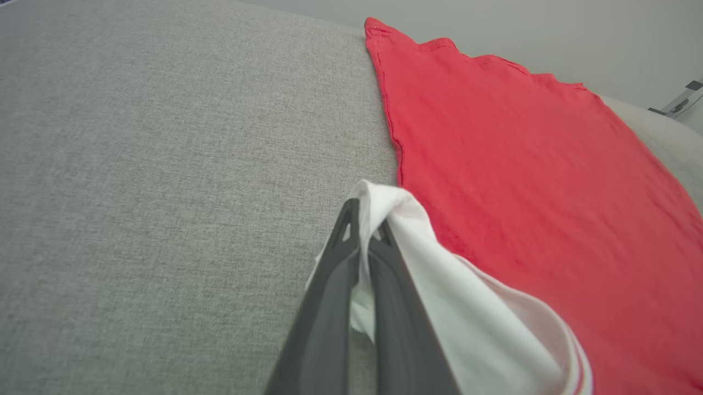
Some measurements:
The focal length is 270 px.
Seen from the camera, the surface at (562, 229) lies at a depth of 191 mm.
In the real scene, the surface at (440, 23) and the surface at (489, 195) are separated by 473 mm, point to point.
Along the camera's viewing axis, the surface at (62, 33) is 209 mm out.
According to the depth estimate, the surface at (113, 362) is 103 mm from the camera.
